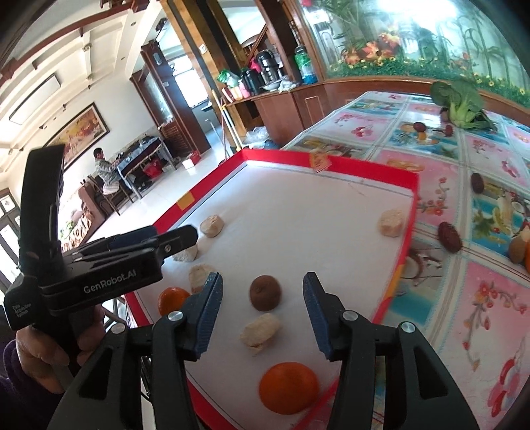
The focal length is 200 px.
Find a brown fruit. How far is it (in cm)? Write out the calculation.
Pixel: (265, 291)
Edges: (249, 293), (281, 293)
Size in pixels = 281 - 249 = 32 px
True size: about 2.2 cm
Distance = focal length * true size / size in pixels = 200 * 2.2 / 32 = 13.8 cm
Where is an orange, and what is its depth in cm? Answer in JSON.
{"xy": [290, 385], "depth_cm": 7.8}
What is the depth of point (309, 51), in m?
0.984
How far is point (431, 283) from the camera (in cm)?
10.9
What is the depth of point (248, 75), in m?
1.317
